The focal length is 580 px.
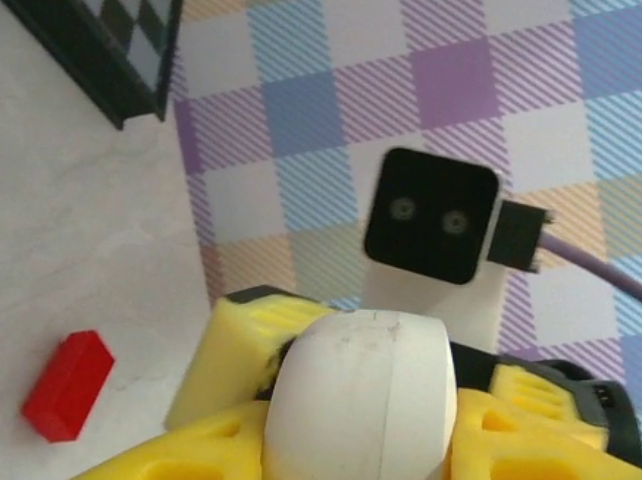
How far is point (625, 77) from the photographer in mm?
590

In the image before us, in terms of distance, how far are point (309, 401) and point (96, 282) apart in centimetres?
40.0

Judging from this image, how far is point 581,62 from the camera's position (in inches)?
23.52

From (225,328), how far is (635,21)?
2.039 ft

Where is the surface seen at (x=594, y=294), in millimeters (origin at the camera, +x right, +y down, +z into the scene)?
(303, 60, 625)

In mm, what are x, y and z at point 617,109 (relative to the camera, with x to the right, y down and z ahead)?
(319, -140, 596)

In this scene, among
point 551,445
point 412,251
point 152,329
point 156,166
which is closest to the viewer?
point 551,445

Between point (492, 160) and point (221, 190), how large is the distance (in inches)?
12.52

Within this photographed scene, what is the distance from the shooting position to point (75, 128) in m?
0.442

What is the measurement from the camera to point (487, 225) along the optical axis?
0.185 m

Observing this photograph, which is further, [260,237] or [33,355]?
[260,237]

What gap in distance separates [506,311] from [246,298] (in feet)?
1.791

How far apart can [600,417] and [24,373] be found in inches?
13.04

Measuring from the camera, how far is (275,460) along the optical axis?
2.91 inches

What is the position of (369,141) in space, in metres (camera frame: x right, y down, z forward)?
(0.056, -0.113, 0.654)

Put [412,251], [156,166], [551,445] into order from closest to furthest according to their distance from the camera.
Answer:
[551,445], [412,251], [156,166]

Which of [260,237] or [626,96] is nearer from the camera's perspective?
[626,96]

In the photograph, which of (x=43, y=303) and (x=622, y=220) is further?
(x=622, y=220)

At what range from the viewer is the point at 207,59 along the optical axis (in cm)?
67.9

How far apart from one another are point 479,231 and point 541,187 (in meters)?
0.480

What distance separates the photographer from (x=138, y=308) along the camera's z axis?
490 mm

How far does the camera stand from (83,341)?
15.04 inches

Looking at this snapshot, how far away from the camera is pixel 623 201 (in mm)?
607
